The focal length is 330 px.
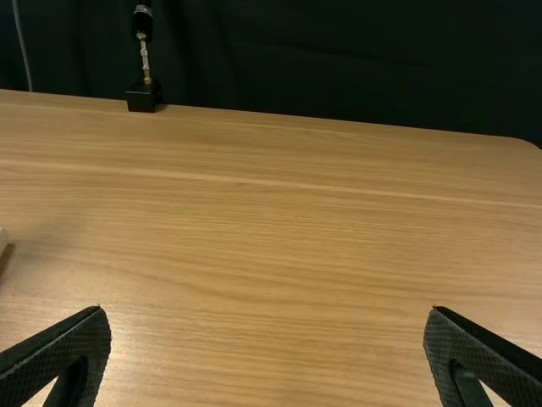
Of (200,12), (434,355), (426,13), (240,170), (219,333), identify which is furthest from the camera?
(200,12)

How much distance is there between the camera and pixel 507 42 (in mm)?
580

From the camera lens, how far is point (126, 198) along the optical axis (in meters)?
0.37

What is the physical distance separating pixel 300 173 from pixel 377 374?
26.8cm

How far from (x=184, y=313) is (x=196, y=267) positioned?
4.8cm

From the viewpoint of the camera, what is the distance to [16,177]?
38.5 cm

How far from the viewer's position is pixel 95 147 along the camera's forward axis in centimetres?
45.5

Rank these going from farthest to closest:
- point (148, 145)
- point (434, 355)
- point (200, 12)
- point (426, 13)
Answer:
point (200, 12) > point (426, 13) > point (148, 145) > point (434, 355)

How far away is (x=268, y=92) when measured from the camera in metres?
0.69

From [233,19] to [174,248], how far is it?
502mm

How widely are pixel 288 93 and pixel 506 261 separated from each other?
1.627 feet

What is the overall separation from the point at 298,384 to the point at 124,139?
40.8 centimetres

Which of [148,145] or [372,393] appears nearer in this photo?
[372,393]

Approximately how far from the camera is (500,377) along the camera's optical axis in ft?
0.21

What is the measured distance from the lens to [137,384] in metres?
0.21

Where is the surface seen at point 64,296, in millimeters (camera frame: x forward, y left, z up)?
(261, 161, -73)

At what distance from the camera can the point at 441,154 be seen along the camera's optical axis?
52.0cm

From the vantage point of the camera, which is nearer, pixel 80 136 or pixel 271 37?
pixel 80 136

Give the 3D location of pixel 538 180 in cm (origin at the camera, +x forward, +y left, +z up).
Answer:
(48.0, -40.2, 3.7)

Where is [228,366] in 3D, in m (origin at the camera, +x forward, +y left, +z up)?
(0.226, 0.026, -0.112)

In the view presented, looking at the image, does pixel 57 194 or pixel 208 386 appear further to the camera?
pixel 57 194

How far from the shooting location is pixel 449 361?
0.08m

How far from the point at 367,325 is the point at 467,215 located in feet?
0.74
